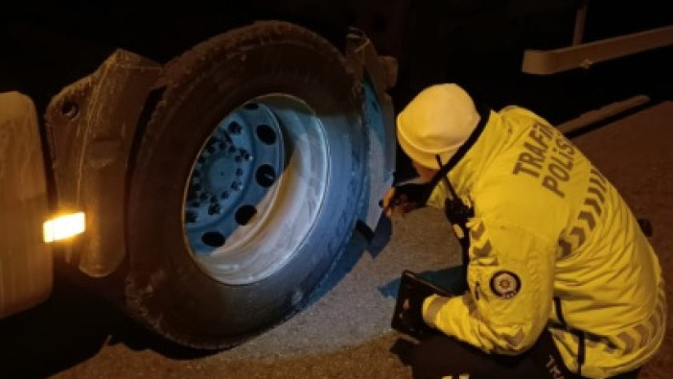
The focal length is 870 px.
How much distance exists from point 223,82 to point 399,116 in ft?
2.07

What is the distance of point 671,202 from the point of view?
16.4 feet

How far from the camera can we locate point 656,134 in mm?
6266

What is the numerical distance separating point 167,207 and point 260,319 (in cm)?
69

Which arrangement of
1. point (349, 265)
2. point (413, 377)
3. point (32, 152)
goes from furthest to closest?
point (349, 265)
point (413, 377)
point (32, 152)

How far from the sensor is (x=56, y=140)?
2.67 m

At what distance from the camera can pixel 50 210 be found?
2.80 m

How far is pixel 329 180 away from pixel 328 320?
0.60 m

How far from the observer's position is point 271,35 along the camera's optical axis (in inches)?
119

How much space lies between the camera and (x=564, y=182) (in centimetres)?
260

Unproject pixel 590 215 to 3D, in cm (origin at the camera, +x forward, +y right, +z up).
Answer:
(260, 76, -8)

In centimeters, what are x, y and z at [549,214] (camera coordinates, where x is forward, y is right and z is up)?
(251, 62, -7)

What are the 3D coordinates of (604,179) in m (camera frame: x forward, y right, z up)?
(2.77, 0.85, 0.03)

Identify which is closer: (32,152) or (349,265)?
(32,152)

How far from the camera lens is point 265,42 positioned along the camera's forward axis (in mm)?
2987

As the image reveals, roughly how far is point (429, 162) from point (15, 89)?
1.31 metres

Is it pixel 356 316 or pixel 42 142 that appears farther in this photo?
pixel 356 316

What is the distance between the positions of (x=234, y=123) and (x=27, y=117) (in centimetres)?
107

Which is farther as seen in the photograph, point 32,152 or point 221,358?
point 221,358

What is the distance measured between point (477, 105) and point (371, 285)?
138 cm

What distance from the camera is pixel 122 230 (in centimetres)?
283

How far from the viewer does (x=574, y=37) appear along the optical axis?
215 inches

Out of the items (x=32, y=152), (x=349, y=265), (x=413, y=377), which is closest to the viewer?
(x=32, y=152)
